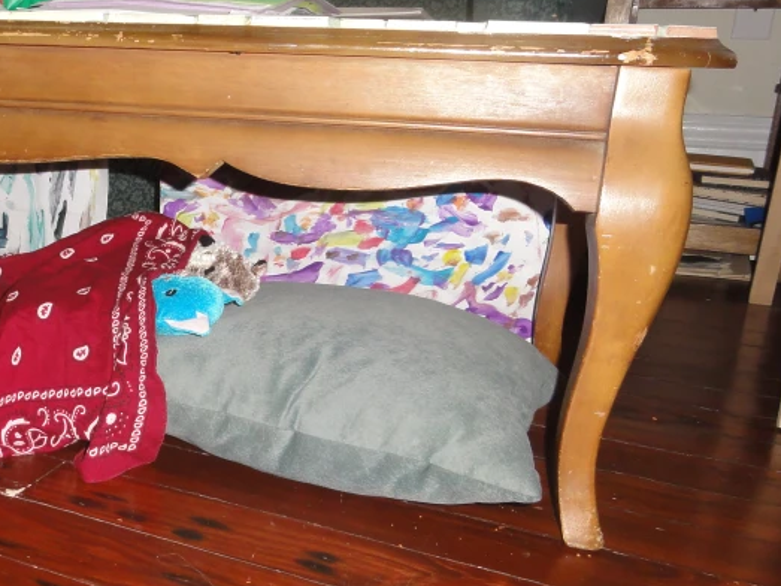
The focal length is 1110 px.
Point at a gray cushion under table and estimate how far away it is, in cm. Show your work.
Location: (362, 393)
Endpoints: (159, 364), (529, 417)
Apparent span = √((529 - 159)² + (417 - 364)²) = 374 px
True span ≈ 40.7 cm
Distance = focal length × true span / apparent span = 1110 × 40.7 / 374 = 120.8 cm
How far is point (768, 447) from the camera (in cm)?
132.8
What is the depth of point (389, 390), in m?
1.188
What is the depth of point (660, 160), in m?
1.012
